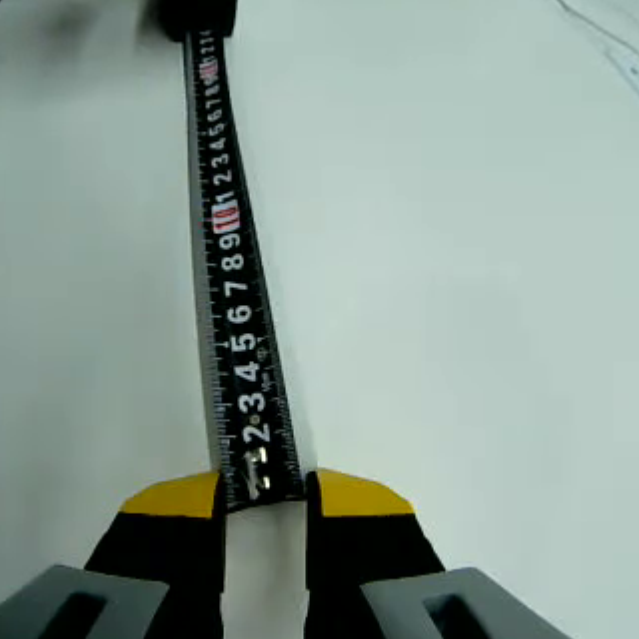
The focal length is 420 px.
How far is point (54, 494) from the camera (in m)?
0.117
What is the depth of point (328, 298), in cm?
15.1
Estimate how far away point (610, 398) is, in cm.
13.0
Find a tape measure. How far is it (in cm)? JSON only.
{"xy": [246, 394], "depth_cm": 12.8}
